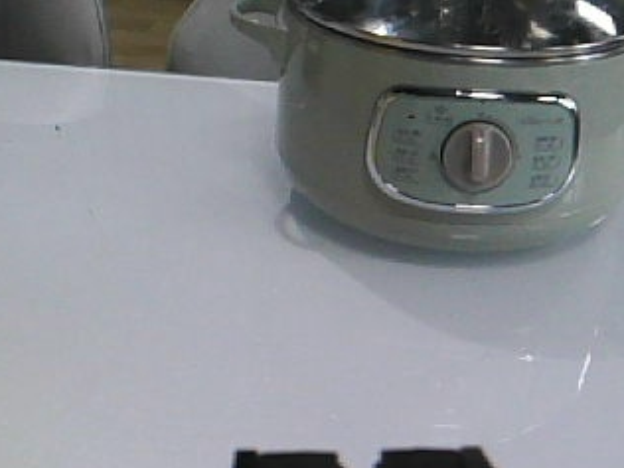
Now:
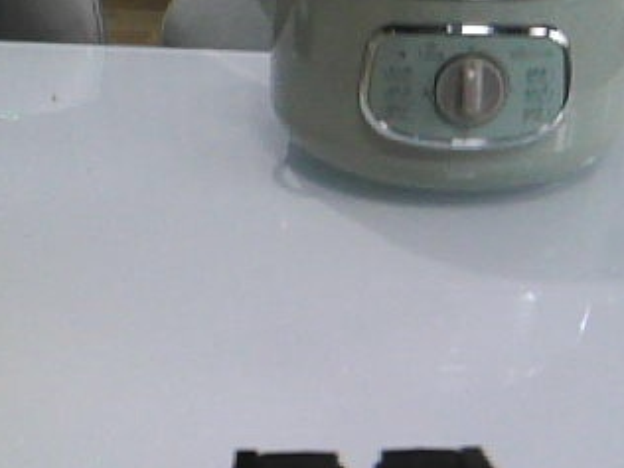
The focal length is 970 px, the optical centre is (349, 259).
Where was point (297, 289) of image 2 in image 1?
[297, 354]
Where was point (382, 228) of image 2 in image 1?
[384, 286]
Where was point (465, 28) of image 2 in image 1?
[475, 93]
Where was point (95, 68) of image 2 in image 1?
[99, 93]
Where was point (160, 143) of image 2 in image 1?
[163, 181]
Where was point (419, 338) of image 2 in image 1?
[419, 415]
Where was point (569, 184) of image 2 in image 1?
[573, 242]
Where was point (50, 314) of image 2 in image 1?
[48, 375]
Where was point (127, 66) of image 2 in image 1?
[131, 92]
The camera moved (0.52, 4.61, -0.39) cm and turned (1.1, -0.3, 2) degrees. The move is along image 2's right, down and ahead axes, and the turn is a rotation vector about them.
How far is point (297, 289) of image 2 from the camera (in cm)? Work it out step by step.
In image 1: (297, 354)
Lens distortion: small
Without the rotation = (297, 354) rotated by (-1.1, 0.3, -2) degrees = (306, 374)
Shift in y = 374 - 289 = 85 px
Pixels from centre = 374 - 259 = 115 px
Depth = (focal length * move down - pixels from centre * move ahead) / shift = (970 * 4.61 - 115 * (-0.39)) / 85 = (4471.7 - (-44.85)) / 85 = 4516.55 / 85 = 53.1 cm
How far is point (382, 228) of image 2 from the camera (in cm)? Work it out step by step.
In image 1: (384, 286)
Lens distortion: small
Without the rotation = (384, 286) rotated by (-1.1, 0.3, -2) degrees = (390, 303)
Shift in y = 303 - 228 = 75 px
Pixels from centre = 303 - 259 = 44 px
Depth = (focal length * move down - pixels from centre * move ahead) / shift = (970 * 4.61 - 44 * (-0.39)) / 75 = (4471.7 - (-17.16)) / 75 = 4488.86 / 75 = 59.9 cm
